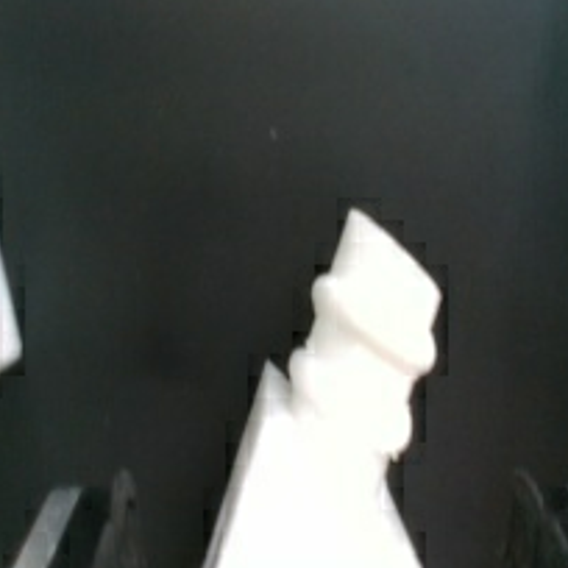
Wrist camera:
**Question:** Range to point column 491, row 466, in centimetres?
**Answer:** 10.5

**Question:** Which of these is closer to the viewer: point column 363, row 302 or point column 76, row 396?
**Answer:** point column 363, row 302

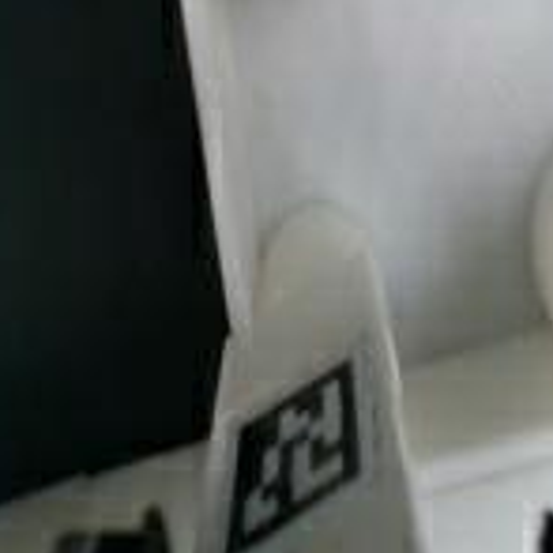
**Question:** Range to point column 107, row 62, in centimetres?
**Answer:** 13.8

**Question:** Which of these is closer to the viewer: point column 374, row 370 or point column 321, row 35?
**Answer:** point column 374, row 370

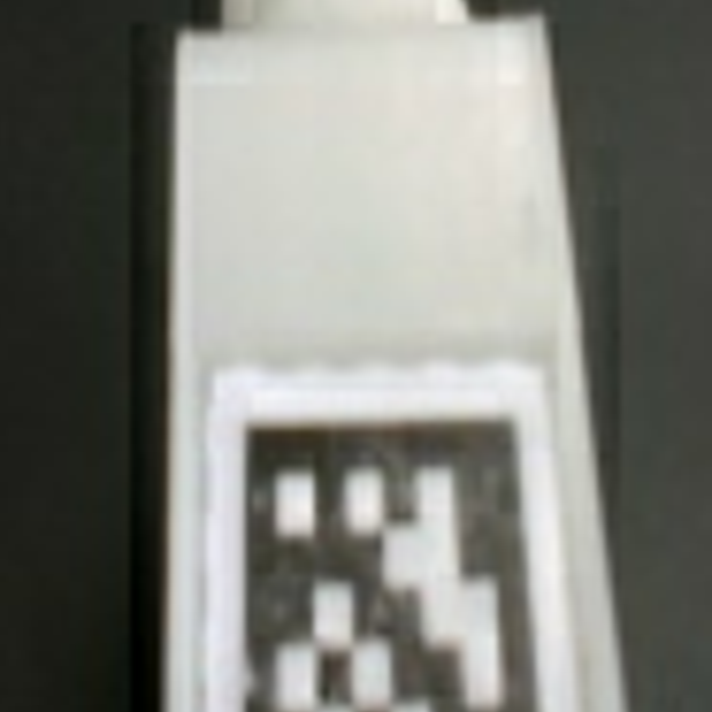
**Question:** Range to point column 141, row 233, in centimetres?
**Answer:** 12.8

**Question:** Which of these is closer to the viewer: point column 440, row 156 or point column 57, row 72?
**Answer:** point column 440, row 156

